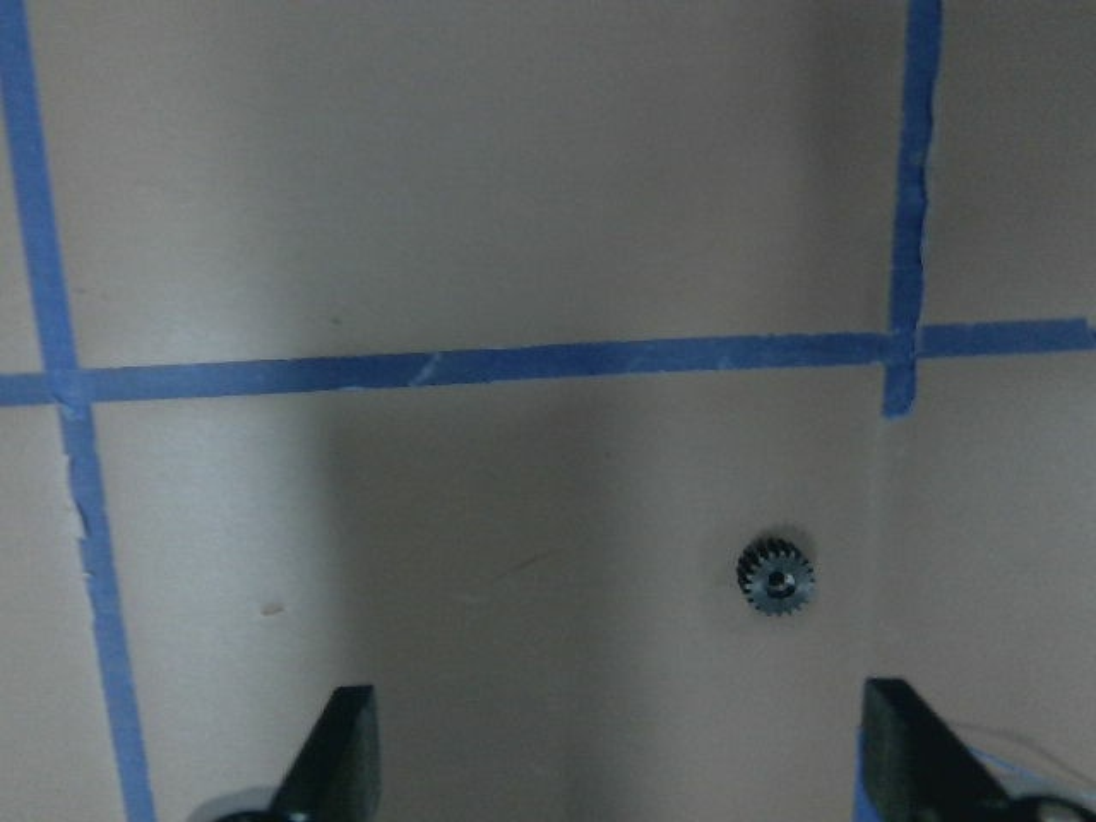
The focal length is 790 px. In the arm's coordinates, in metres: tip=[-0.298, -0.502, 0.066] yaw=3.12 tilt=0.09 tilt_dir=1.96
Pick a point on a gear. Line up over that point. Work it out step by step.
Gear: at (774, 574)
Where the gripper would land: (584, 545)
Gap right in the picture ≈ 0.058 m
Gap up in the picture ≈ -0.010 m
Picture right, in the arm's axes = (cos(yaw), sin(yaw)) = (cos(3.12), sin(3.12)) = (-1.000, 0.022)
Picture up, in the arm's axes = (-sin(yaw), cos(yaw)) = (-0.022, -1.000)
Move = gap right × picture right + gap up × picture up = 0.058 × (-1.000, 0.022) + (-0.010) × (-0.022, -1.000) = (-0.058, 0.011) m
New position = tip + move = (-0.298, -0.502) + (-0.058, 0.011) = (-0.356, -0.491) m
Distance to move = √((-0.058)² + 0.011²) = 0.059 m
Lined up to begin with (within 0.02 m)? 0.059 ≥ 0.02, so no
